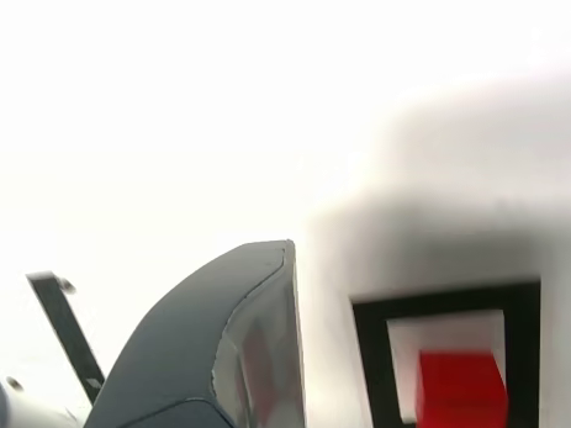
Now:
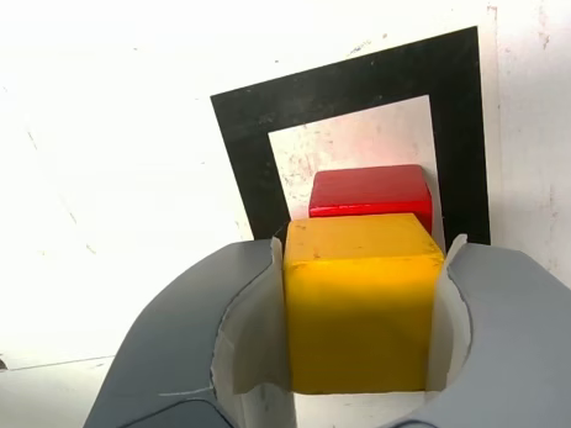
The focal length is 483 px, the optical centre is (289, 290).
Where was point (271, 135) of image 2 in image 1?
[389, 323]
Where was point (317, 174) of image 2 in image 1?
[420, 353]
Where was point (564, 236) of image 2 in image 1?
out of view
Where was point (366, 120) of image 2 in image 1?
[458, 321]
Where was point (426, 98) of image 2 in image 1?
[501, 311]
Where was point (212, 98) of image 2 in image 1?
[351, 300]
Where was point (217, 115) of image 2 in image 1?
[354, 311]
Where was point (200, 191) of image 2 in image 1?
[331, 354]
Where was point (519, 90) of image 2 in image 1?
[567, 313]
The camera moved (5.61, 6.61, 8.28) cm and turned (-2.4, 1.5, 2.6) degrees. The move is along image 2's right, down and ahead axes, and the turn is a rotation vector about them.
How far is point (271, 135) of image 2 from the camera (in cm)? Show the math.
Match in image 1: (389, 323)
Lens distortion: small
Corrected for the turn = (389, 323) rotated by (2.4, -1.5, -2.6) degrees = (377, 298)
Parallax in y = 298 - 135 = 163 px
Pixels from centre = 298 - 290 = 8 px
Depth = (focal length * move down - pixels from centre * move ahead) / parallax = (483 * 6.61 - 8 * 8.28) / 163 = (3192.63 - 66.24) / 163 = 3126.39 / 163 = 19.2 cm
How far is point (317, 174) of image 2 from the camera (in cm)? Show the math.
Match in image 1: (420, 353)
Lens distortion: small
Corrected for the turn = (420, 353) rotated by (2.4, -1.5, -2.6) degrees = (408, 327)
Parallax in y = 327 - 174 = 153 px
Pixels from centre = 327 - 290 = 37 px
Depth = (focal length * move down - pixels from centre * move ahead) / parallax = (483 * 6.61 - 37 * 8.28) / 153 = (3192.63 - 306.36) / 153 = 2886.27 / 153 = 18.9 cm
